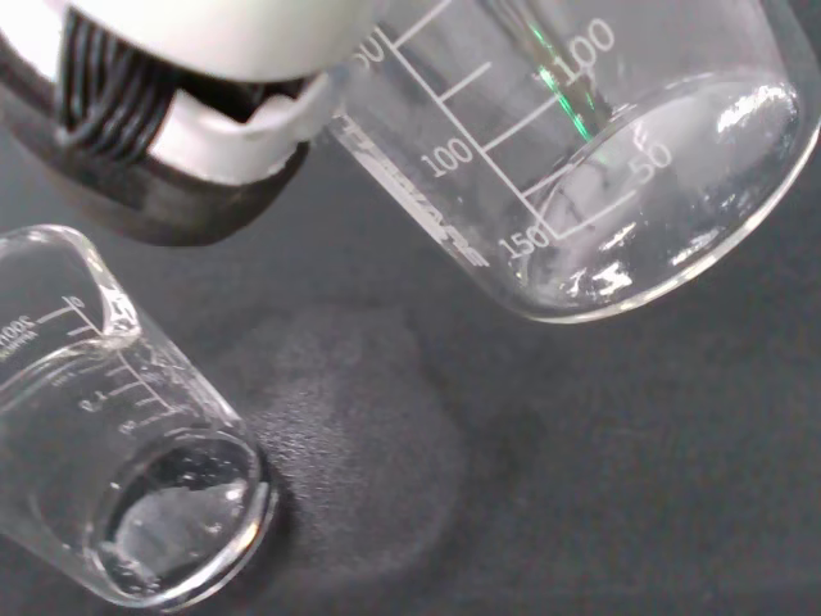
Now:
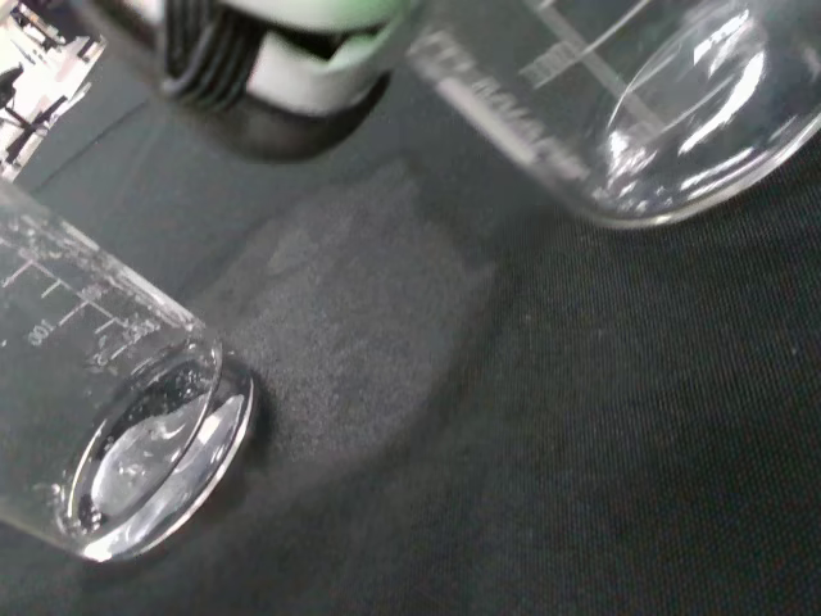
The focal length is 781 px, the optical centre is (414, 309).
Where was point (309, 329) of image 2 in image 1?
[324, 439]
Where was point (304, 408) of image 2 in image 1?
[323, 510]
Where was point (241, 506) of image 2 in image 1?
[268, 588]
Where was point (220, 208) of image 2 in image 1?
[216, 272]
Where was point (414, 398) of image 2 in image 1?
[425, 536]
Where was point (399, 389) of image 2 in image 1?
[411, 524]
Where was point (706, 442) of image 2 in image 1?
out of view
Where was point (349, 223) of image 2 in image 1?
[359, 346]
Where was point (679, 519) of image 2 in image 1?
out of view
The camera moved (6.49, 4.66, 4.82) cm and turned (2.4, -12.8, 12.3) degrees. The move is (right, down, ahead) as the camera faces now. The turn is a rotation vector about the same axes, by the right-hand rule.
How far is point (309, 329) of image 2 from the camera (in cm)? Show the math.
Match in image 1: (324, 439)
Lens distortion: small
Corrected for the turn = (324, 439) rotated by (-2.4, 12.8, -12.3) degrees = (532, 471)
Parallax in x = 532 − 309 = 223 px
Pixels from centre = 532 − 414 = 118 px
Depth = (focal length × move right − pixels from centre × move ahead) / parallax = (781 × 6.49 − 118 × 4.82) / 223 = (5068.69 − 568.76) / 223 = 4499.93 / 223 = 20.2 cm
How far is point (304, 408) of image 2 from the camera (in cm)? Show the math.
Match in image 1: (323, 510)
Lens distortion: small
Corrected for the turn = (323, 510) rotated by (-2.4, 12.8, -12.3) degrees = (546, 543)
Parallax in x = 546 − 304 = 242 px
Pixels from centre = 546 − 414 = 132 px
Depth = (focal length × move right − pixels from centre × move ahead) / parallax = (781 × 6.49 − 132 × 4.82) / 242 = (5068.69 − 636.24) / 242 = 4432.45 / 242 = 18.3 cm
